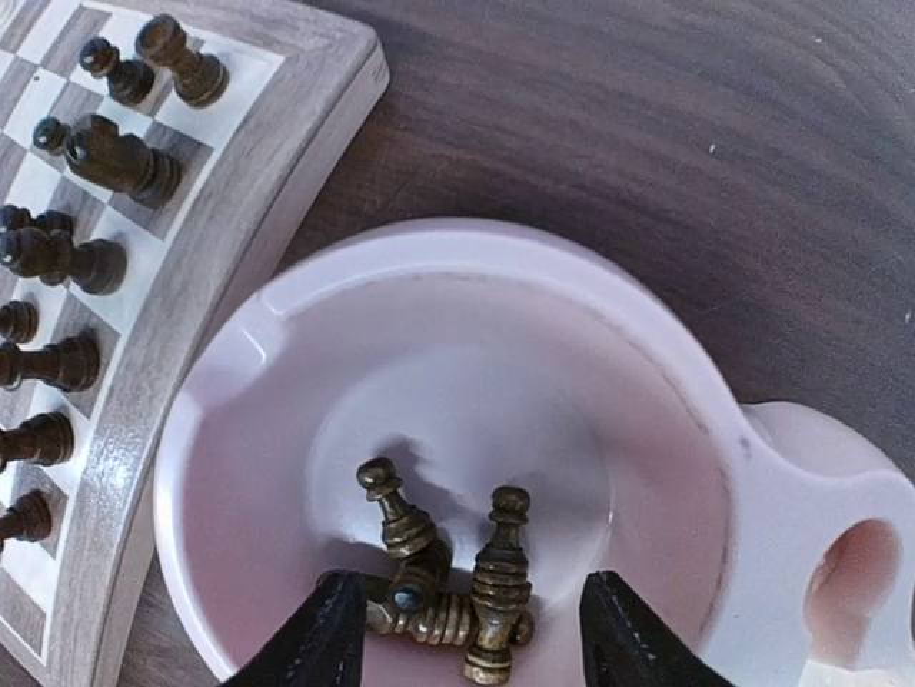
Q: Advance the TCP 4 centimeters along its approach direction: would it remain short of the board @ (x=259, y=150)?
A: yes
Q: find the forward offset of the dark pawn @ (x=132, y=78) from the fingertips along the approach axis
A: 7.2 centimeters
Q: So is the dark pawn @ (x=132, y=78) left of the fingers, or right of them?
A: left
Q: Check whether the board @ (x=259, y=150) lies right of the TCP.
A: no
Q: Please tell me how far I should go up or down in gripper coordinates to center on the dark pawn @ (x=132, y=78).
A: 11.7 centimeters up
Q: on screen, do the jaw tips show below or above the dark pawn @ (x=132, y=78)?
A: below
